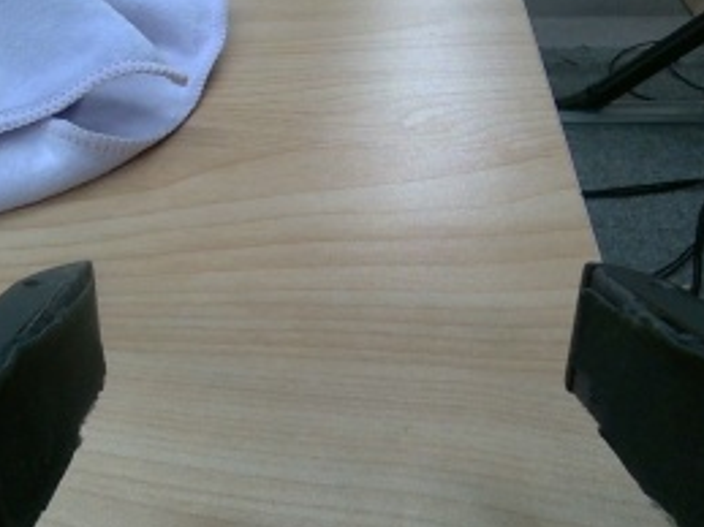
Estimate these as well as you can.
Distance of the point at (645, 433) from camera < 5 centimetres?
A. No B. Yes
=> A
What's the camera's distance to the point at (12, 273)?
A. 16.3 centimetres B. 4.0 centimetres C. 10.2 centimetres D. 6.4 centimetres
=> A
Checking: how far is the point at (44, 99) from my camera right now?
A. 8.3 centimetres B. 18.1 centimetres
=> B
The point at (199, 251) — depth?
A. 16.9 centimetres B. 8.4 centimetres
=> A
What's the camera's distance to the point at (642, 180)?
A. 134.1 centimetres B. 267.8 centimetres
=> A
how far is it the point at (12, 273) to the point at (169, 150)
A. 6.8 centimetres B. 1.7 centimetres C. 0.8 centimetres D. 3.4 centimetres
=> A
